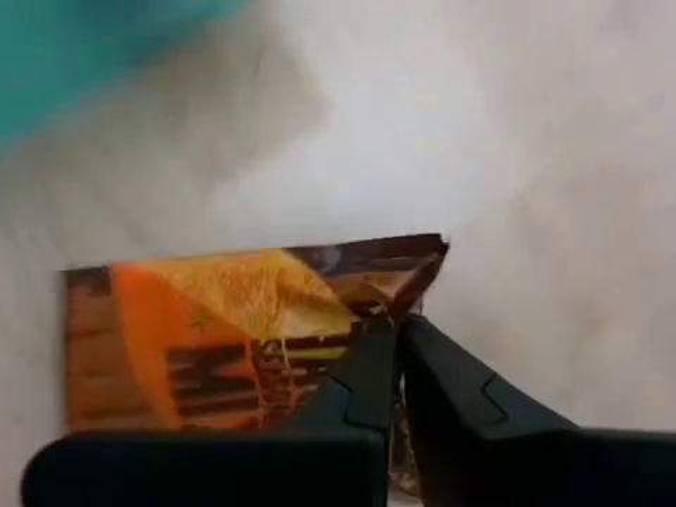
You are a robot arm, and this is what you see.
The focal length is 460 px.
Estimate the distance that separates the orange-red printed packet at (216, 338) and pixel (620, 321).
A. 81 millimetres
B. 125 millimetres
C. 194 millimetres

B

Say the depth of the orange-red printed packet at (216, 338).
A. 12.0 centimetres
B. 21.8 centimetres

A

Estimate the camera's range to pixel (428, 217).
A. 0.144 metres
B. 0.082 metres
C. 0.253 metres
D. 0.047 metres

A

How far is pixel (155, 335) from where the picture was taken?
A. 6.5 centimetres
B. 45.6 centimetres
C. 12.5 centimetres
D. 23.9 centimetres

C

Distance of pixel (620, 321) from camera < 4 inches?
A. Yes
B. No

B

